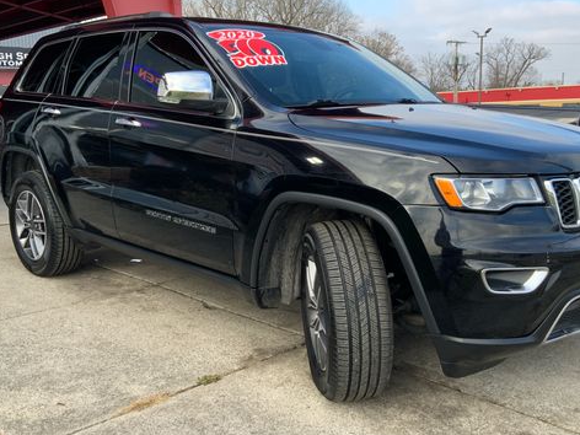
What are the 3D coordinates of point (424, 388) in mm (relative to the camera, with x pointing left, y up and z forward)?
(-655, -835, 3045)

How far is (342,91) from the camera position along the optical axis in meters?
3.59

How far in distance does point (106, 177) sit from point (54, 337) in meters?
1.01

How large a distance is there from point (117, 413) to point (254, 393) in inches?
24.5

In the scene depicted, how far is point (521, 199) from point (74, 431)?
2063 millimetres

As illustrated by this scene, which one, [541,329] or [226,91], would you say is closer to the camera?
[541,329]

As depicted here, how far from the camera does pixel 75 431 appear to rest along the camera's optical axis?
2714 millimetres

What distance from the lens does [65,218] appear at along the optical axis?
461 centimetres

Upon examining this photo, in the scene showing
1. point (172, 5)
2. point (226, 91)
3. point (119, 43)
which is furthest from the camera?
point (172, 5)

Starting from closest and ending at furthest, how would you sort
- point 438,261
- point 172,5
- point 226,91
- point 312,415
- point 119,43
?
point 438,261
point 312,415
point 226,91
point 119,43
point 172,5

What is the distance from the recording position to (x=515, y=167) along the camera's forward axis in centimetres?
239

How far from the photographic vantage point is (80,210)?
14.5 ft

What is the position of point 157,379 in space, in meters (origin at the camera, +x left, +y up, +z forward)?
(0.66, -0.81, 3.21)

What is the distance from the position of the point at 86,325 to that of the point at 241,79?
1834 millimetres

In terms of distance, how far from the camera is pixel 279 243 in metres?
3.20

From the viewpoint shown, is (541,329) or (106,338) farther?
(106,338)

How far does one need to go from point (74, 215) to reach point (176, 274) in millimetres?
927

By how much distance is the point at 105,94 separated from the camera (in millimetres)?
4238

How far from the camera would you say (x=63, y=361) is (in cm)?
344

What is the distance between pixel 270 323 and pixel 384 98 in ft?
5.02

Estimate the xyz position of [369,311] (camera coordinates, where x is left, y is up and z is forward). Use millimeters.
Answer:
(-333, -395, 2646)

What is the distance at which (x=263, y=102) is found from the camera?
10.4ft
